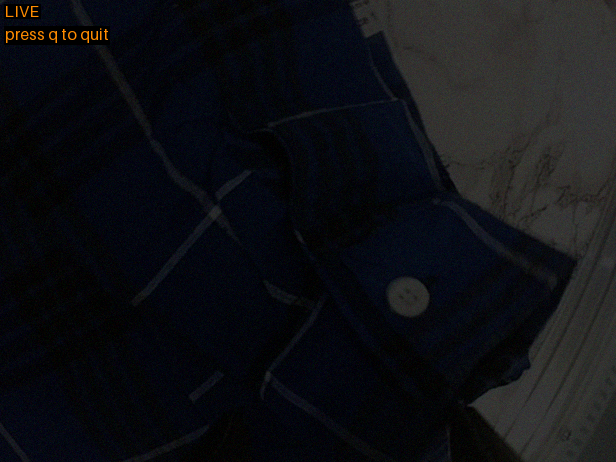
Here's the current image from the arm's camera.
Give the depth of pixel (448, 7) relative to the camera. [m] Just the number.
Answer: 0.182
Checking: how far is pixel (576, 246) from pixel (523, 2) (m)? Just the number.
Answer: 0.154
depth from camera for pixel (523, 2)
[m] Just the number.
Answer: 0.200
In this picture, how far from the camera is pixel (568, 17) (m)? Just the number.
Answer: 0.214
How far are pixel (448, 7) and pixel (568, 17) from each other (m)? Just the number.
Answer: 0.109
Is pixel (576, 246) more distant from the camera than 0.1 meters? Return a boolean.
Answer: True
